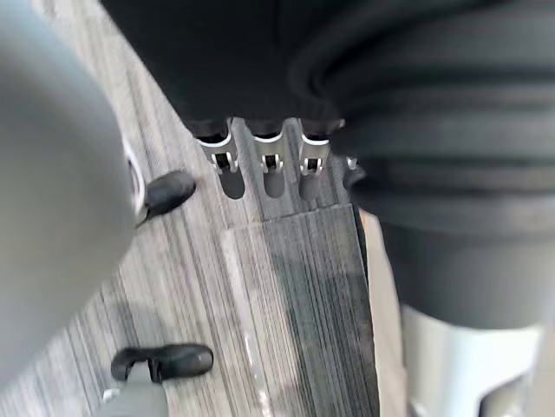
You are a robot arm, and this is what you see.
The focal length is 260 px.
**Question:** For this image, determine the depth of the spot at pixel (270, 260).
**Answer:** Its depth is about 57.2 cm.

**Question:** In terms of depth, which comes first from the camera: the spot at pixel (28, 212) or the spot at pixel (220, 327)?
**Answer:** That's the spot at pixel (28, 212).

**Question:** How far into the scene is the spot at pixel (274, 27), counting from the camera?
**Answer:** Somewhere near 5.3 cm.

